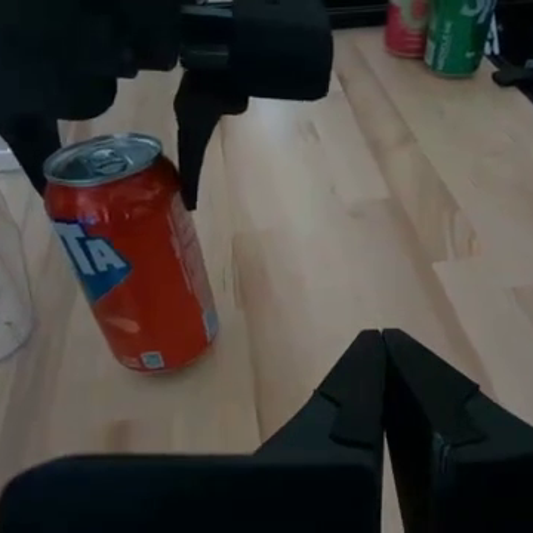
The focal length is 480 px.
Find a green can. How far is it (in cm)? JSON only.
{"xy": [450, 30], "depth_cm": 51.4}
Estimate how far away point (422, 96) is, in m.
0.524
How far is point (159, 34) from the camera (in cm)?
18.5
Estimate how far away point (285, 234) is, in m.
0.374
